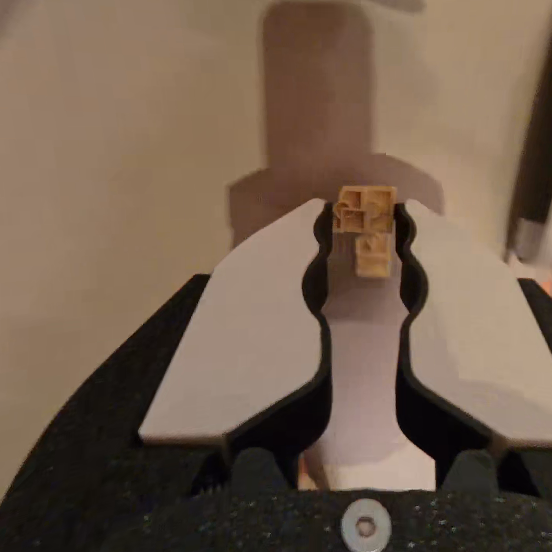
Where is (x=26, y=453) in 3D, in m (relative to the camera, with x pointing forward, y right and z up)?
(0.253, -0.117, -0.085)

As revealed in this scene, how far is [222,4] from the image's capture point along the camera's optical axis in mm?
184

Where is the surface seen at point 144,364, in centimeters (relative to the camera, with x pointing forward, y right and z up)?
(8.2, -2.1, -1.4)

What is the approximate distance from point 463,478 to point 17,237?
227 mm

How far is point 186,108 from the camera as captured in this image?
0.198m

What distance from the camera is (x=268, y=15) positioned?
7.15 inches

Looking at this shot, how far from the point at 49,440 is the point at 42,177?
0.177 meters

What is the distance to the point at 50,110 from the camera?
210mm

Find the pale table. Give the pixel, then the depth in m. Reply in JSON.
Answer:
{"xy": [123, 114], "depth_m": 0.204}

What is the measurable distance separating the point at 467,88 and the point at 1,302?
24.1cm

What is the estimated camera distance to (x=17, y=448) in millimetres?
253

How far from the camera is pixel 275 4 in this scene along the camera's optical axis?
0.590ft

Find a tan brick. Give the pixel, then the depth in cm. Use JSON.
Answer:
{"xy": [363, 211], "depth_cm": 13.8}

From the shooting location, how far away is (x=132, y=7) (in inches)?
7.58

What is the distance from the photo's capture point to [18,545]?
6.2 cm
